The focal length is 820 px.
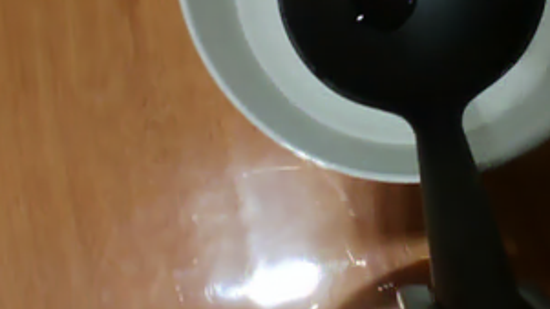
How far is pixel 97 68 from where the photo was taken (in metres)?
0.398

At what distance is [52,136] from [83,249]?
55 mm

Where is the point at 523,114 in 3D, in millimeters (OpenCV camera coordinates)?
(101, -16, 330)

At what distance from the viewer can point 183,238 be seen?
1.285 ft

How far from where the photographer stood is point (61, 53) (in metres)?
0.400

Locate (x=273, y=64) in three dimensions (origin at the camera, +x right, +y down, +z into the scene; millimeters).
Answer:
(-1, -39, 357)

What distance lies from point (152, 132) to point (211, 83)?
36mm

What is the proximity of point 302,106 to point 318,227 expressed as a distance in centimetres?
6.3

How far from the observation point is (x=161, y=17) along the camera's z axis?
1.294 ft

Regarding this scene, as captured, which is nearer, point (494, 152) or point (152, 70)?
point (494, 152)

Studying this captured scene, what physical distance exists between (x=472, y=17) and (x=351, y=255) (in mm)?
175

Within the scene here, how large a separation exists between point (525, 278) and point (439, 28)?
181mm

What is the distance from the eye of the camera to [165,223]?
393 millimetres

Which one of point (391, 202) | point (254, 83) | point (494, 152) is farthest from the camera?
point (391, 202)

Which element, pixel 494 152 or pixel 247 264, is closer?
pixel 494 152

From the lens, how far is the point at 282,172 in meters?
0.387

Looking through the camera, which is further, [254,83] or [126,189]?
[126,189]

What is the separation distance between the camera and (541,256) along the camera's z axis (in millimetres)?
372

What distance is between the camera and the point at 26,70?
0.402 m

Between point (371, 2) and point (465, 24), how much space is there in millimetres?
27

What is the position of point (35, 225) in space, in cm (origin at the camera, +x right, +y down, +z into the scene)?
(-11.2, 3.3, 40.0)

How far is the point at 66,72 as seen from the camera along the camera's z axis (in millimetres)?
399

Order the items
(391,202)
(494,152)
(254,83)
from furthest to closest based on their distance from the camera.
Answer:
(391,202) > (254,83) > (494,152)
